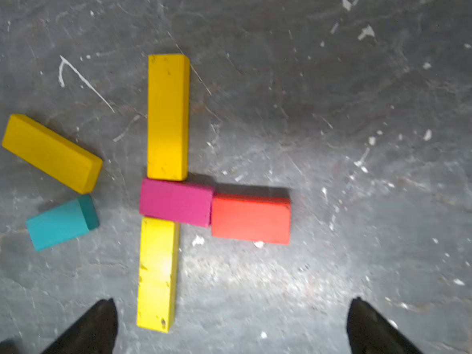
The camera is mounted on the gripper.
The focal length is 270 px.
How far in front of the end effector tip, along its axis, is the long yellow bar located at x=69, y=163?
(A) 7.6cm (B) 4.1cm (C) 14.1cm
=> (C)
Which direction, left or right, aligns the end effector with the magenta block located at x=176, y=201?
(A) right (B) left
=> (B)
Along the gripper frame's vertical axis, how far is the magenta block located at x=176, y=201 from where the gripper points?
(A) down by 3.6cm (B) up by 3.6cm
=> (A)
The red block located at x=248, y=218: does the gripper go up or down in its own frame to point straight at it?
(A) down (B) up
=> (A)
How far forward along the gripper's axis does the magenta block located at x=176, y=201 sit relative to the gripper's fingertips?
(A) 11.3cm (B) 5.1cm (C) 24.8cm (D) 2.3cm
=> (A)
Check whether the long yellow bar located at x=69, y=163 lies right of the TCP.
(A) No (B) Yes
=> (A)
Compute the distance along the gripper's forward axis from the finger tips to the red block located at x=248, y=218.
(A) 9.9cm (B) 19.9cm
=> (A)
